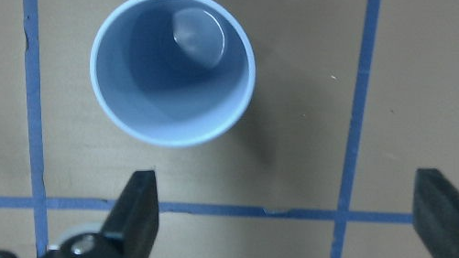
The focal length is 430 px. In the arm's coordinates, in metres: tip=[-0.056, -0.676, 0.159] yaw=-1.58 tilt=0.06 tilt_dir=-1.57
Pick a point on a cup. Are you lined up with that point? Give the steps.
Cup: pixel (171, 58)
Spot straight below the gripper: (261, 84)
Offset right in the image ≈ -0.064 m
Offset up in the image ≈ 0.021 m
Image right, in the arm's axes = (cos(yaw), sin(yaw)) = (cos(-1.58), sin(-1.58)) = (-0.009, -1.000)
Image up, in the arm's axes = (-sin(yaw), cos(yaw)) = (1.000, -0.009)
Move = offset right × image right + offset up × image up = -0.064 × (-0.009, -1.000) + 0.021 × (1.000, -0.009) = (0.022, 0.064) m
New position = tip + move = (-0.056, -0.676) + (0.022, 0.064) = (-0.034, -0.612) m
Length of the move = √(0.022² + 0.064²) = 0.068 m
Lined up (within 0.02 m)? 0.068 ≥ 0.02, so no
